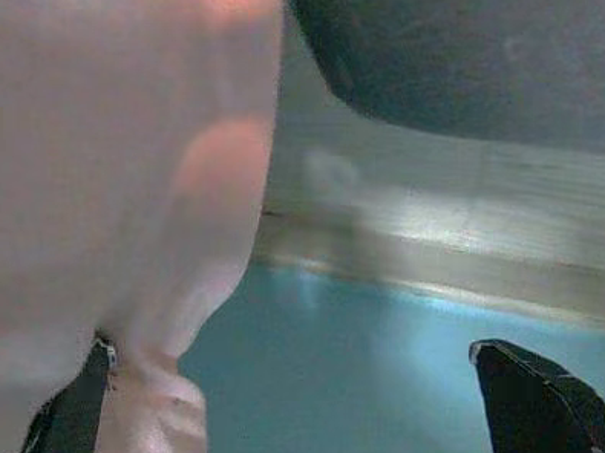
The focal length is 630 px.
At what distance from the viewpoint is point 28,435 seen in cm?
7.2

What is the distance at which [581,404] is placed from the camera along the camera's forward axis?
0.09 metres

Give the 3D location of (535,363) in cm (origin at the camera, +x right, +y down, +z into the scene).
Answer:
(3.6, 2.1, 9.8)

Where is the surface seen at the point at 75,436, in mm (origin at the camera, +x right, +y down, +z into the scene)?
(-31, 29, 82)

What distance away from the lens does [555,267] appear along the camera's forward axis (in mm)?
541

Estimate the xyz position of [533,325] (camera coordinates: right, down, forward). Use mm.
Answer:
(187, 81, 519)

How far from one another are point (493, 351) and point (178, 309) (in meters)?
0.06

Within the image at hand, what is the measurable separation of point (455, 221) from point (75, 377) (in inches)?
19.03

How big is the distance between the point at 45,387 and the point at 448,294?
501 millimetres

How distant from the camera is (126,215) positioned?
0.08 metres

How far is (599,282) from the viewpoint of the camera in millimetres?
532

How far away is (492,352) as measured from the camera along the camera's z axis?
109 mm

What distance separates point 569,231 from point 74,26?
1.688 feet

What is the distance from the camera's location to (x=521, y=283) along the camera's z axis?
0.53m

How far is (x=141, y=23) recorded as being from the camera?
75 mm

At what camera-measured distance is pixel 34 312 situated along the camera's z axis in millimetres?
71
